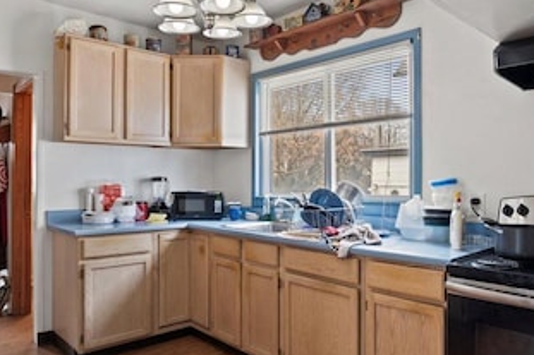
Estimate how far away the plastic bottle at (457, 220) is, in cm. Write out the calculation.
Opposite edges: (459, 191), (455, 249)
True size ≈ 29.3 cm
Apparent size = √((459 - 455)² + (249 - 191)²) = 58 px
Focal length ≈ 440 px
Distance from the camera = focal length · true size / apparent size = 440 · 29.3 / 58 = 222.3 cm
